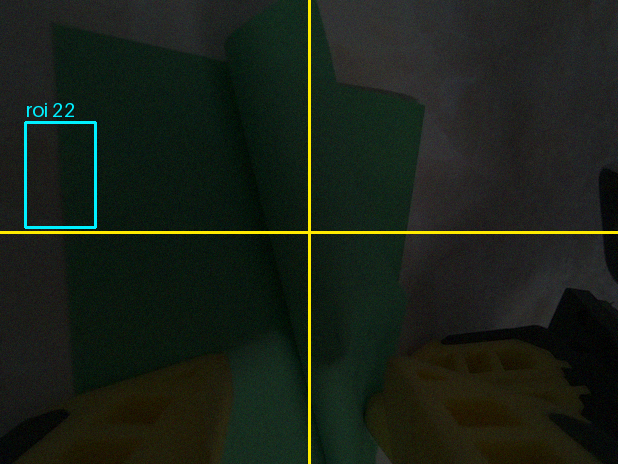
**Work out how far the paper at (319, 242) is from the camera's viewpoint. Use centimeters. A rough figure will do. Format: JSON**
{"result_cm": 10}

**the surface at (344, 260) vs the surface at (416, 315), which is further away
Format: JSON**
{"result": "surface at (416, 315)"}

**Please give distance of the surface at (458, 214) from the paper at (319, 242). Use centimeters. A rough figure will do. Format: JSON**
{"result_cm": 8}

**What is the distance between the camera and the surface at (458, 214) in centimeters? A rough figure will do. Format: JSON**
{"result_cm": 15}

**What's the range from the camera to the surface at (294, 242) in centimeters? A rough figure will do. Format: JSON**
{"result_cm": 9}

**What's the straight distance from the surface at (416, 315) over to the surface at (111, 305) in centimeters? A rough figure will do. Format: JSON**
{"result_cm": 11}

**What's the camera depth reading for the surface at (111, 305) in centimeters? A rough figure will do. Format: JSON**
{"result_cm": 7}

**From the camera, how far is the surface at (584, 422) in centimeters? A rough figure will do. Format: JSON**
{"result_cm": 6}

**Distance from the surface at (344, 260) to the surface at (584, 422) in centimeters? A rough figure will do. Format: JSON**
{"result_cm": 6}

